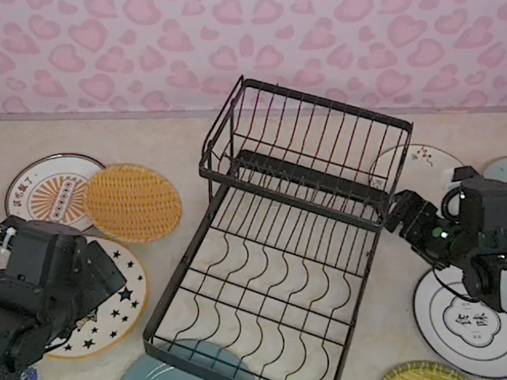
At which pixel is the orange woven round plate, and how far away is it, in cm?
(130, 203), 106.5 cm
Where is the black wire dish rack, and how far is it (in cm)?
(265, 303), 93.3 cm
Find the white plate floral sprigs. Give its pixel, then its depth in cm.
(424, 170), 88.9 cm
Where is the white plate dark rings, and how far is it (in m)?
(478, 338), 0.914 m
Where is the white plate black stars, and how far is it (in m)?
(121, 315), 0.935 m
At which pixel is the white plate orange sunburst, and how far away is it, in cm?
(54, 189), 110.5 cm
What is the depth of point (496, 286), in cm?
67.7
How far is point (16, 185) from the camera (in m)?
1.09
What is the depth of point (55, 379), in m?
0.88
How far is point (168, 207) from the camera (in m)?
1.07
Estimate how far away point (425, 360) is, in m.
0.89
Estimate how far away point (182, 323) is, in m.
0.95
